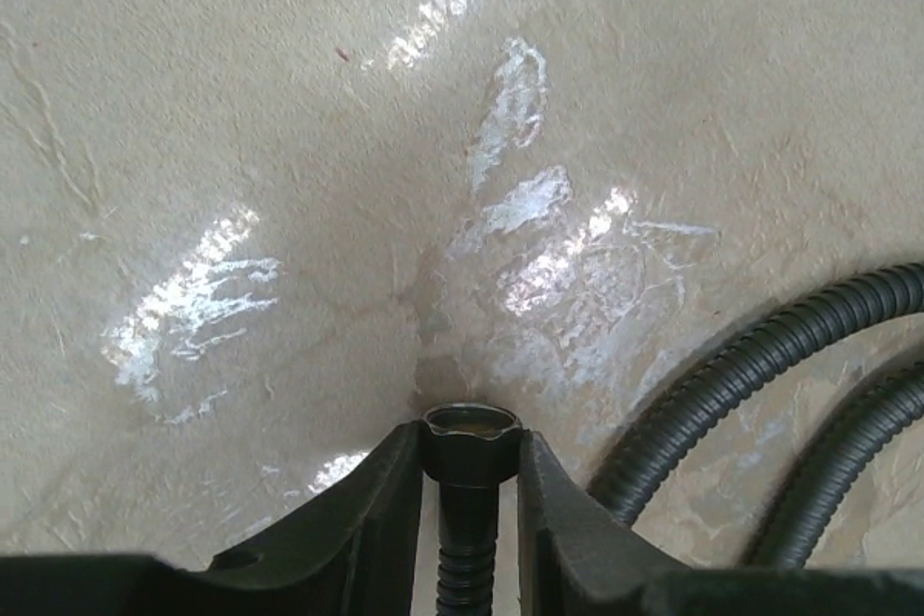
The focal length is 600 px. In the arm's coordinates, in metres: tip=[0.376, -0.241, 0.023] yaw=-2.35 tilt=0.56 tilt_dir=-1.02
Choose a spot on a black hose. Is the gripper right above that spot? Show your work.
Black hose: at (881, 296)
Where the gripper would land: (469, 439)
Offset right in the image ≈ 0.107 m
Offset up in the image ≈ 0.034 m
Image right, in the arm's axes = (cos(yaw), sin(yaw)) = (cos(-2.35), sin(-2.35)) = (-0.703, -0.711)
Image up, in the arm's axes = (-sin(yaw), cos(yaw)) = (0.711, -0.703)
Move = offset right × image right + offset up × image up = 0.107 × (-0.703, -0.711) + 0.034 × (0.711, -0.703) = (-0.051, -0.100) m
New position = tip + move = (0.376, -0.241) + (-0.051, -0.100) = (0.325, -0.341) m
Distance to move = √((-0.051)² + (-0.100)²) = 0.112 m
Lined up (within 0.02 m)? 0.112 ≥ 0.02, so no
